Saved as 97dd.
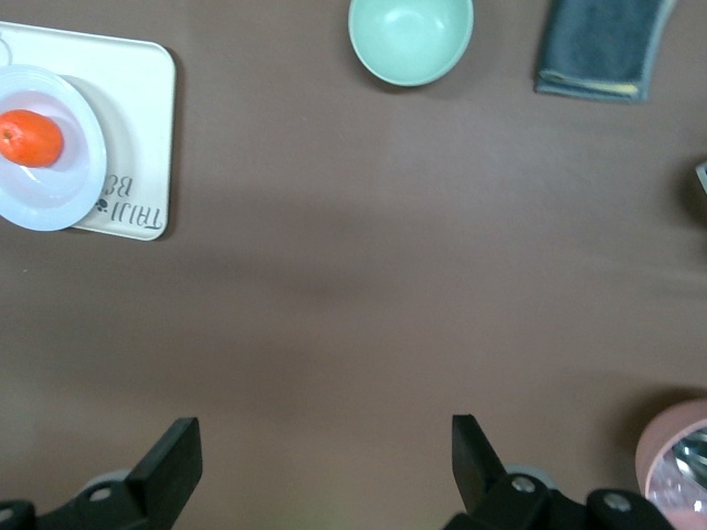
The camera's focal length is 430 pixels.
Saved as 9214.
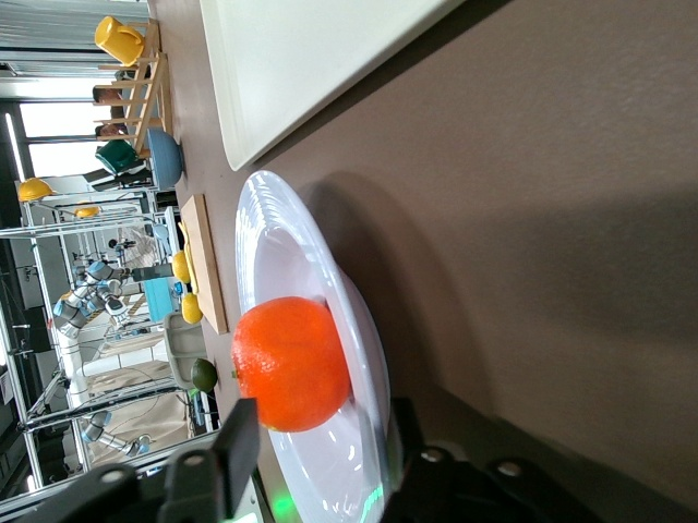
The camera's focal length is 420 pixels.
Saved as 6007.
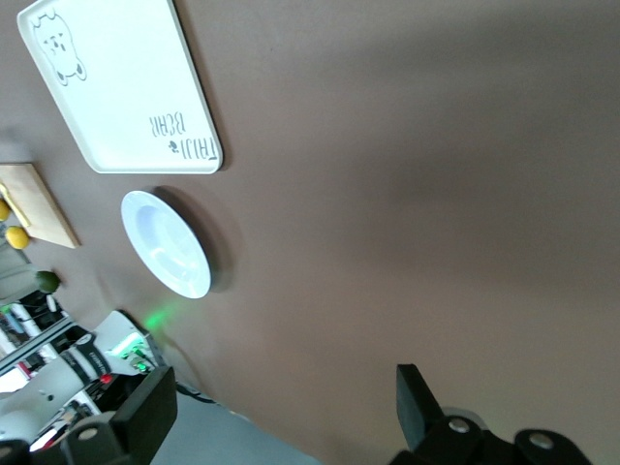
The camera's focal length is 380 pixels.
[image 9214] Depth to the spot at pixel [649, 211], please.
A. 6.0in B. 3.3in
B
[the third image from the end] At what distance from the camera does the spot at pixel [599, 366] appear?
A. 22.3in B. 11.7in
A
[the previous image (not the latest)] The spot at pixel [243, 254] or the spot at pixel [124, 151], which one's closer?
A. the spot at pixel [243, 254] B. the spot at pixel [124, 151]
A
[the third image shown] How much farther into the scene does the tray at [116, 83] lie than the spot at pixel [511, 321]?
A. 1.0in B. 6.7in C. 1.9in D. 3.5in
B
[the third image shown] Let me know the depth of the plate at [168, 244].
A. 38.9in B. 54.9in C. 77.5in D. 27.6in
D
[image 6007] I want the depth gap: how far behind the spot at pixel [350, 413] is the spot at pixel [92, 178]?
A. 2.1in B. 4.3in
B
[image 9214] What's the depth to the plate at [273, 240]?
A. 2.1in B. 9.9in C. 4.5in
B
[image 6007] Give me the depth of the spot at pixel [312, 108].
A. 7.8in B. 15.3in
B
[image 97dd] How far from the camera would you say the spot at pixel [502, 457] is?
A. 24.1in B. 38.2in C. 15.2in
A
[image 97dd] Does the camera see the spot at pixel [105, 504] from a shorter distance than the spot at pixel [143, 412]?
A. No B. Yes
B
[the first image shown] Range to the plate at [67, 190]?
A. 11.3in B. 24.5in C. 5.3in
B
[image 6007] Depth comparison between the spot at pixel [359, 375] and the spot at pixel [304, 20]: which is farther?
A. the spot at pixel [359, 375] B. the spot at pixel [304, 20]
A
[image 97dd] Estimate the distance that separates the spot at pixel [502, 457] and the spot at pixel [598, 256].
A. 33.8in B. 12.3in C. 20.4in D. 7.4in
B
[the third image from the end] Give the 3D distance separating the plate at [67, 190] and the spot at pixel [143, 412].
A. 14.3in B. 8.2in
A
